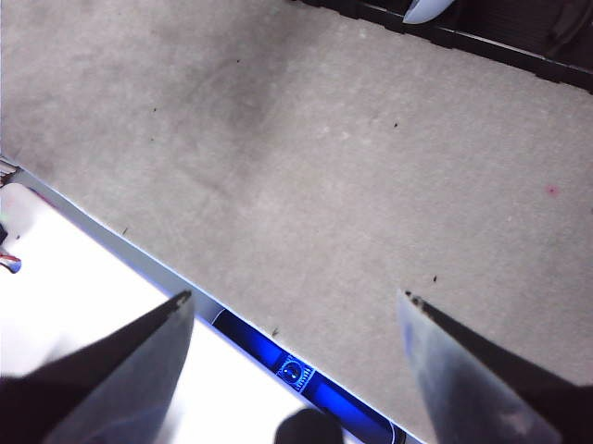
Question: Is the rack at (482, 42) positioned to the left or right of the gripper in this frame? Reply in plain English.
Answer: Hmm, right.

Question: Find the gripper-frame vertical offset from the pointing axis to the rack at (482, 42). Use centimetres. Reply in plain English.
Answer: I'd say 8.8 cm up.

Question: How far is it, along the gripper's heading, from the fingertips to the rack at (482, 42)? Use centimetres. Reply in plain English.
Answer: 34.4 cm or so.

